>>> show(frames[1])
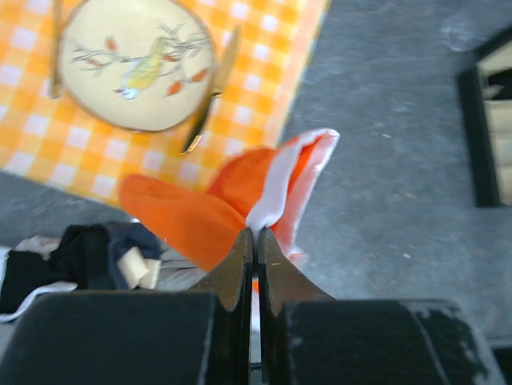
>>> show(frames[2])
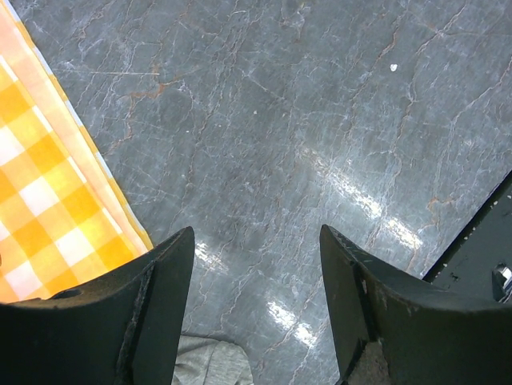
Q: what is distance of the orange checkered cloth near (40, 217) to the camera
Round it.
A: The camera is 27cm from the orange checkered cloth near (40, 217).
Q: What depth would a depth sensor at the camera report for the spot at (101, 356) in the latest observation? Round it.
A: Approximately 6cm.
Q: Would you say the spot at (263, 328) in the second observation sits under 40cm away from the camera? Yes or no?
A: Yes.
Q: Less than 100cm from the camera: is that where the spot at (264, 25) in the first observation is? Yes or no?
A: Yes.
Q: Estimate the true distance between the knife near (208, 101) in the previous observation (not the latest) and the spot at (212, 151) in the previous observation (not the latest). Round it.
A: Looks like 7cm.
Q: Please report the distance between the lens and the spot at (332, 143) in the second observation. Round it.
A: Estimated at 29cm.
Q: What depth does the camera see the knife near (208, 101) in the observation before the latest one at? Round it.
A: It's 45cm away.
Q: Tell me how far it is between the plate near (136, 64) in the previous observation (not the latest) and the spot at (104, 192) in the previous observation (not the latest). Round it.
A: Approximately 18cm.
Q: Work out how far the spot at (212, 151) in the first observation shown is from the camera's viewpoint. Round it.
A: 45cm.
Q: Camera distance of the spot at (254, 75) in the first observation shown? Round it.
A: Somewhere near 48cm.
